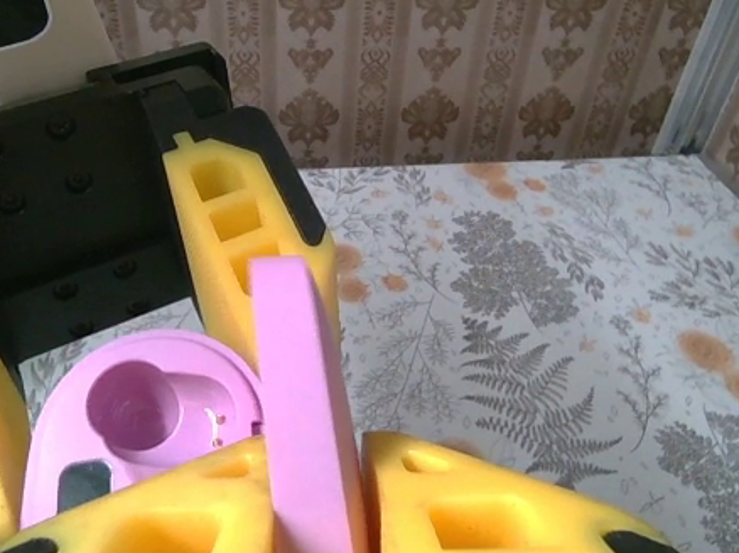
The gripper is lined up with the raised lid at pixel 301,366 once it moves 0 inches left and 1 inch up.
